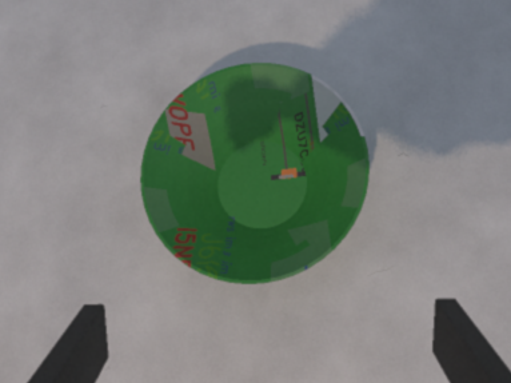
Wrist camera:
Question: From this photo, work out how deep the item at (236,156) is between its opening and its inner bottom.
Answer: Approx. 3.5 cm

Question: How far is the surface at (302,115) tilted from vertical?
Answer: Approx. 42°

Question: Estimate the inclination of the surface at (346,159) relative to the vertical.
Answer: Approx. 42°

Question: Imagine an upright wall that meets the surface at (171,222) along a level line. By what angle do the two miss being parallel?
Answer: Approx. 41°

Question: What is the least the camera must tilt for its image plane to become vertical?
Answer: Approx. 73°

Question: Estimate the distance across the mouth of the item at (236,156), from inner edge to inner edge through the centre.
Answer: Approx. 11.4 cm

